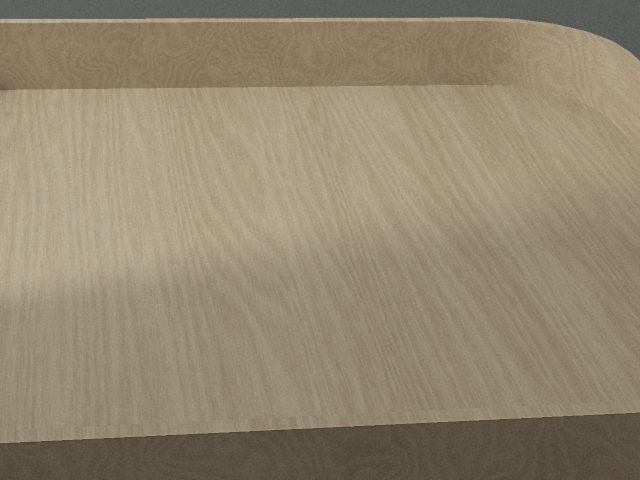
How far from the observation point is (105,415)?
0.356 metres

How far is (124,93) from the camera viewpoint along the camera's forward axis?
1.852ft

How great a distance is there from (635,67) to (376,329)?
0.187m

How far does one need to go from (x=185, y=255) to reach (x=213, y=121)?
114 millimetres

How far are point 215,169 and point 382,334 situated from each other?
4.86 inches

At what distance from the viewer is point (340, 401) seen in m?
0.366

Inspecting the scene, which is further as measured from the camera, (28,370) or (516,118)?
(516,118)

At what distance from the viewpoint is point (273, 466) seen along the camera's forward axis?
30.8 cm

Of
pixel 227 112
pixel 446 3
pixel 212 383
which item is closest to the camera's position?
pixel 212 383

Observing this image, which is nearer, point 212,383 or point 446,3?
point 212,383

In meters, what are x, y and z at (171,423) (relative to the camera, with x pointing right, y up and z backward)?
(-0.030, -0.038, -0.305)

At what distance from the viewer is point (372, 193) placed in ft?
1.596

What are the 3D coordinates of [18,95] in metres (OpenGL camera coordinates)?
(-0.113, 0.054, -0.557)

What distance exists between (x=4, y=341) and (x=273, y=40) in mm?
221

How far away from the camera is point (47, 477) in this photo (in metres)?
0.301

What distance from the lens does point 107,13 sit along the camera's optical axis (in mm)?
670

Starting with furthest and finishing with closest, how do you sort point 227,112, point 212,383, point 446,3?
point 446,3 → point 227,112 → point 212,383

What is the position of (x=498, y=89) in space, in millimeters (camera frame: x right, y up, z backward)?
(71, 60, -588)

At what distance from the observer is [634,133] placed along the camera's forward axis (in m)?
0.537

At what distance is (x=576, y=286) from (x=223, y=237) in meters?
0.106

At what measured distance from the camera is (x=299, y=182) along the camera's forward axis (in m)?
0.492

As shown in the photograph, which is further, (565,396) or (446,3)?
(446,3)

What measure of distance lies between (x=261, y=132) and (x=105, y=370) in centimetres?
17.6
